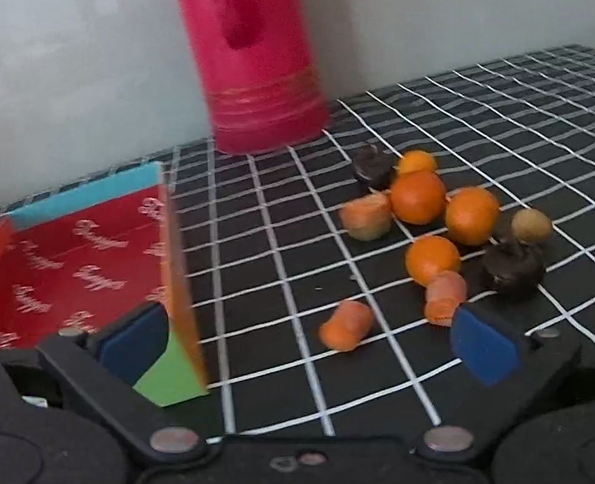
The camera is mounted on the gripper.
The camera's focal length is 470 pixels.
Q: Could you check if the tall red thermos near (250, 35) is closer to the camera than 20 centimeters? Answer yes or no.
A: No.
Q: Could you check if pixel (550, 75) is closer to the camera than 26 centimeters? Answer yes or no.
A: No.
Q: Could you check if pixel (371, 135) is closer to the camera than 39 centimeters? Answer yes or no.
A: No.
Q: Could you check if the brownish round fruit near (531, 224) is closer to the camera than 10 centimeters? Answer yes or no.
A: No.
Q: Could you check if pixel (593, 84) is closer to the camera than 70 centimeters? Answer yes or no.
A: Yes.
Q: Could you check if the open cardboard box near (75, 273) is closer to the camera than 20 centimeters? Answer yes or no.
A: No.
